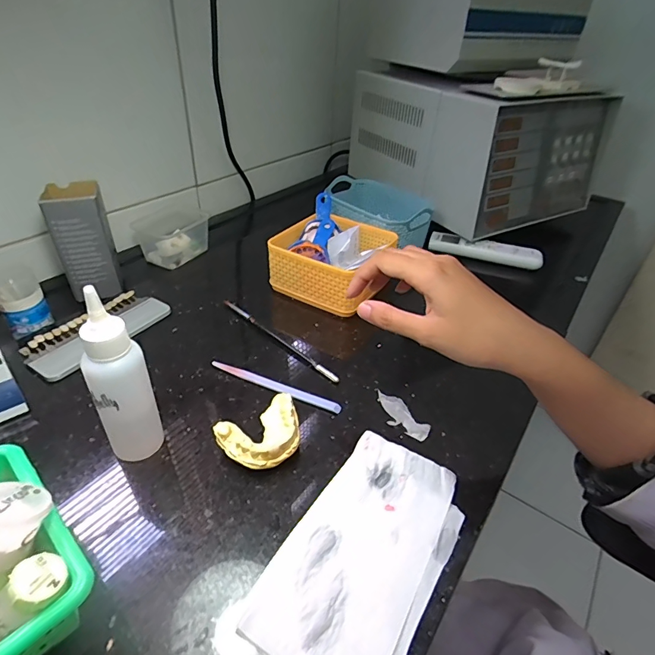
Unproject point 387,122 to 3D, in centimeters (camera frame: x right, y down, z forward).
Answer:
(10.9, -37.1, 76.0)

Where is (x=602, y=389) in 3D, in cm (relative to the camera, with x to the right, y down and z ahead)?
(18.8, 4.2, 28.6)

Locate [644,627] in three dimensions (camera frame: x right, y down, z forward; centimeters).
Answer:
(39.7, 37.6, 52.5)

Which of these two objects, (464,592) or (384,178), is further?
(384,178)

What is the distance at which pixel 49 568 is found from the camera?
8.44 inches

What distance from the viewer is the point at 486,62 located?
745mm

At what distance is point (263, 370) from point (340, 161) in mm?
681

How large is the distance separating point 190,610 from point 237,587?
0.097 ft

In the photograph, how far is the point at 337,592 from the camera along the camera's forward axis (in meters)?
0.264

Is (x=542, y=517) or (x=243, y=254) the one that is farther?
(x=542, y=517)

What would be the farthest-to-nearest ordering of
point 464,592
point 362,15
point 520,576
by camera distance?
point 520,576
point 362,15
point 464,592

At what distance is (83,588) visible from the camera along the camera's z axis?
21.8 cm

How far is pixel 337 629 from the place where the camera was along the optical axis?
0.824 ft

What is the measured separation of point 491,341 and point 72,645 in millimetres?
311

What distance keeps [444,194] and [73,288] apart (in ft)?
1.894

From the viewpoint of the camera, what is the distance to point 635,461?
0.298 m

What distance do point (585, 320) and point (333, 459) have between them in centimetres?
125.7

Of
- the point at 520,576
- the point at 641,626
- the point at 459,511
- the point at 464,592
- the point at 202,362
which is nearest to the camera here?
the point at 459,511

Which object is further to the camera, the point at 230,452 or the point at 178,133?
the point at 178,133

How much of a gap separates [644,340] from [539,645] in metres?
1.025

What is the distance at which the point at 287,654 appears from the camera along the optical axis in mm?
240

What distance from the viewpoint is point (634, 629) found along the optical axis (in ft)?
1.745

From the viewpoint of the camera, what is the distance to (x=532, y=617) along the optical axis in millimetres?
424
